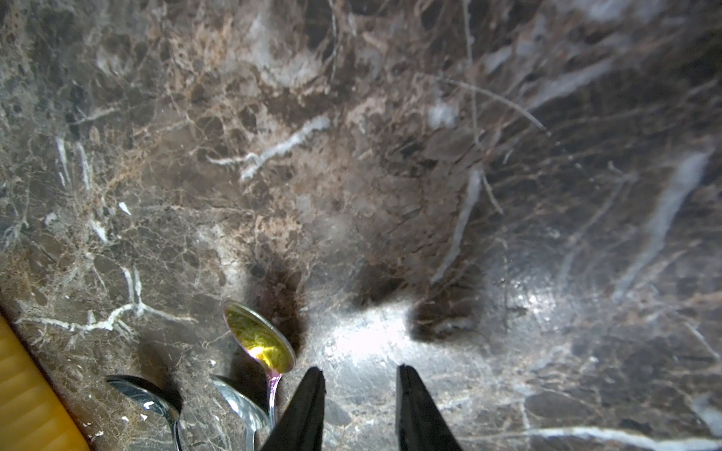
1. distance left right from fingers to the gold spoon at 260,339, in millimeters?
Left by 48 mm.
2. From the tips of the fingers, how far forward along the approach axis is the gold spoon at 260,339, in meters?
Approx. 0.026 m.
